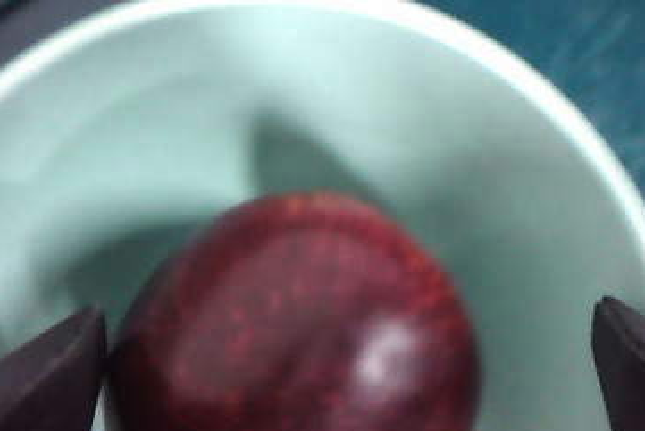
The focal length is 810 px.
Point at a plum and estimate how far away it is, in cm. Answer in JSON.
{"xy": [292, 372], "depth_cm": 10.9}
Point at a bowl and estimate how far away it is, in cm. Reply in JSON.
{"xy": [519, 165], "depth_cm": 13.9}
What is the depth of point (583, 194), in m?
0.130
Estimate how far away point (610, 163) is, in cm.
12.7
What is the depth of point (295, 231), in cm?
12.1
